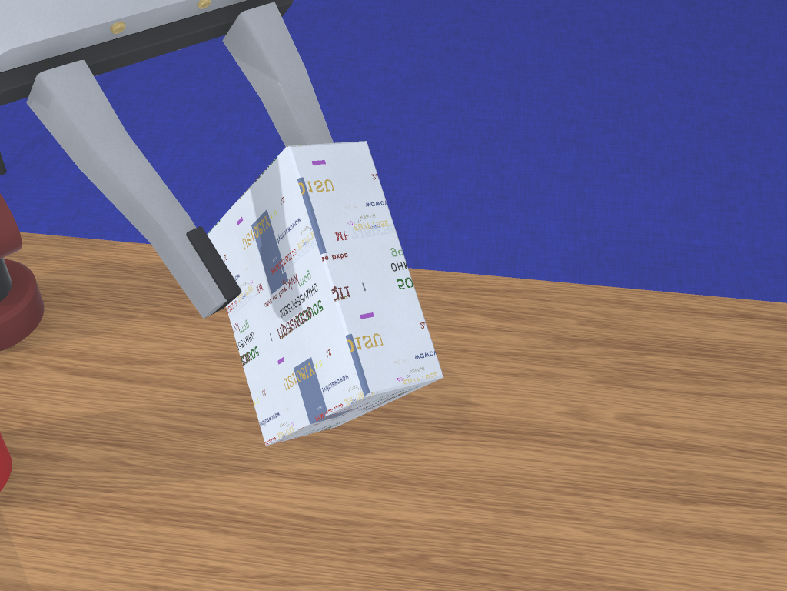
The box at <322, 292> vs pixel <7, 342>: is the first one nearer the camera? Reply YES or NO.
YES

What distance separates pixel <408, 302> from the camera? Answer in a sentence.
Measured from the camera, pixel <408, 302> is 28.8 centimeters away.

Pixel <700, 540> — depth? Answer in a sentence.
From where the picture was taken, pixel <700, 540> is about 63.7 centimeters away.

Depth difference? pixel <250, 163> vs. pixel <151, 11>. Answer in a sentence.
Relative to the camera, pixel <250, 163> is deeper than pixel <151, 11> by 191.8 centimeters.

I want to know how far pixel <248, 204> is from the camera. Answer in a sentence.
The distance between the lens and pixel <248, 204> is 31.1 centimeters.

Work out how far pixel <598, 226> is from the camera's viewpoint. Answer in a sentence.
The distance between the lens and pixel <598, 226> is 205.6 centimeters.

